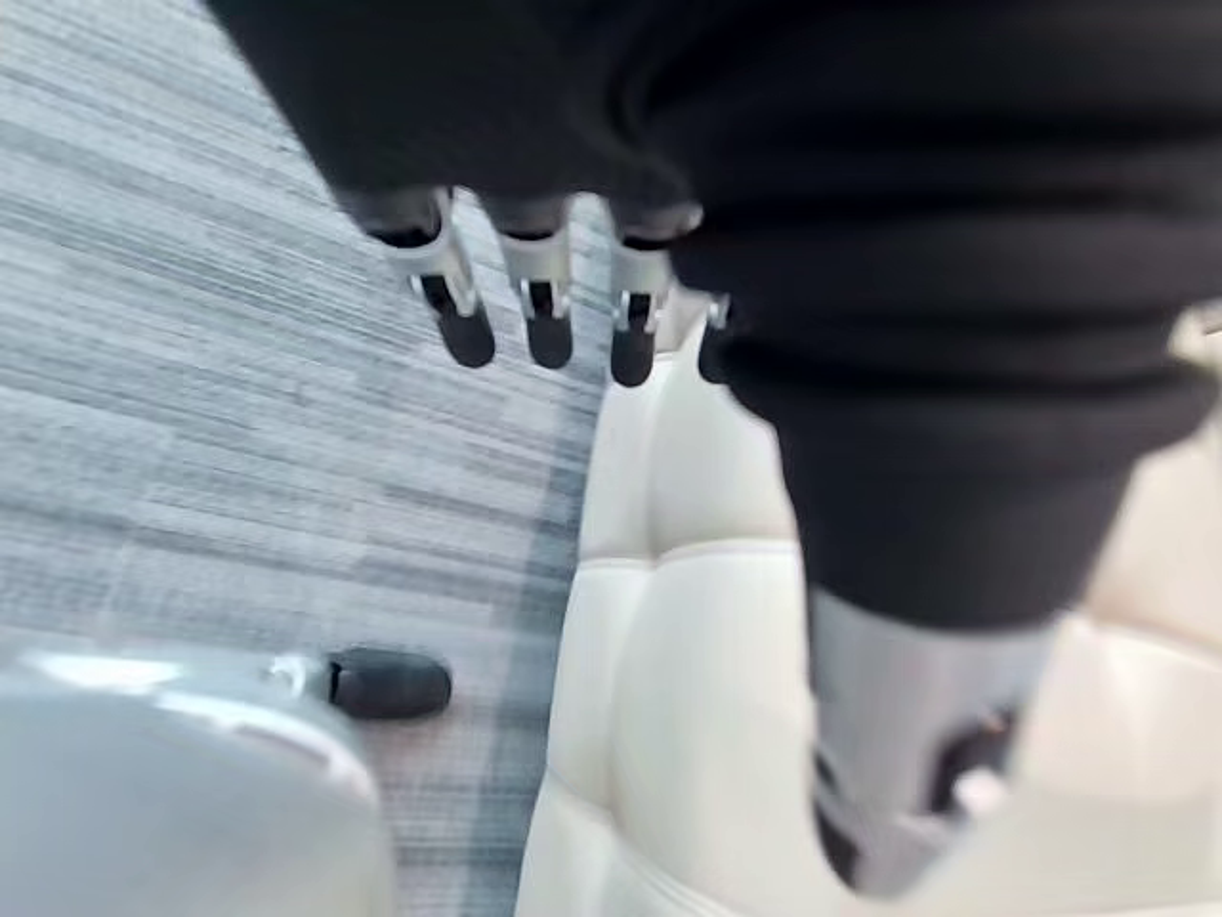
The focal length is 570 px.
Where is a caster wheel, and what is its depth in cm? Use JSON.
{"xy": [375, 682], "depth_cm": 48.1}
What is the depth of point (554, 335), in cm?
19.9
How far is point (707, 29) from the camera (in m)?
0.04
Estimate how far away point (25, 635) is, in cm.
42.8
